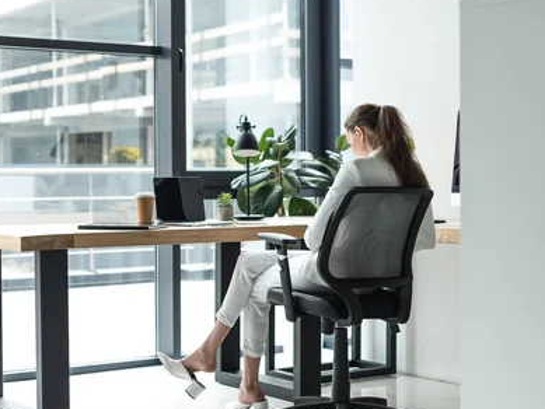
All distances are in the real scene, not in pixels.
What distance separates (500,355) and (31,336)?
3.21 m

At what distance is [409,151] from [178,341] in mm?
2201

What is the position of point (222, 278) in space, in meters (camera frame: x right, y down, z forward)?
(-0.23, 0.34, 5.09)

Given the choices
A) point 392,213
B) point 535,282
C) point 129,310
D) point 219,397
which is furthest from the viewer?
point 129,310

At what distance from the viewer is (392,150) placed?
4.03 m

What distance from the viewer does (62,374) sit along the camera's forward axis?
4117 millimetres

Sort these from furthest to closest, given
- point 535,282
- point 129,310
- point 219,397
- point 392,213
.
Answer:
point 129,310 → point 219,397 → point 392,213 → point 535,282

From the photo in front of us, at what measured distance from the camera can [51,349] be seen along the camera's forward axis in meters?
4.08

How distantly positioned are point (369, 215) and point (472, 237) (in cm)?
104

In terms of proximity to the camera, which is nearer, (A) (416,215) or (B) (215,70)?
(A) (416,215)

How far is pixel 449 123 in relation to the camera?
5248 millimetres

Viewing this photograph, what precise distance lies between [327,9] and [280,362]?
2.01m

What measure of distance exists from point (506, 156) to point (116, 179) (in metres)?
3.22

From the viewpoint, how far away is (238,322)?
5.49 meters

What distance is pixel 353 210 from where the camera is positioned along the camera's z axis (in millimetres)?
3827

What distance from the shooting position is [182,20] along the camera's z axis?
18.7 ft

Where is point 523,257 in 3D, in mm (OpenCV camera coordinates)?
(613, 128, 2705)

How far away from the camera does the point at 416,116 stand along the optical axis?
5430 mm

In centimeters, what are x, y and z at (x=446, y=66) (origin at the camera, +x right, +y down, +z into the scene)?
(83, -66, 526)

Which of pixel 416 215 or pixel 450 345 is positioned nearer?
pixel 416 215

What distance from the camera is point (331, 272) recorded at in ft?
12.8

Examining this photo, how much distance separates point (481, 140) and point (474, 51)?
0.23 meters

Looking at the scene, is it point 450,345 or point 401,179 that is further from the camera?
point 450,345
